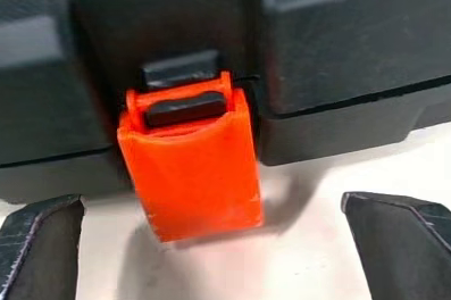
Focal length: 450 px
(1) please estimate depth for the small orange latch
In centimetres, please.
Solution: 9.4
(2) gripper aperture needed for the small orange latch (centimetres)?
Solution: 2.7
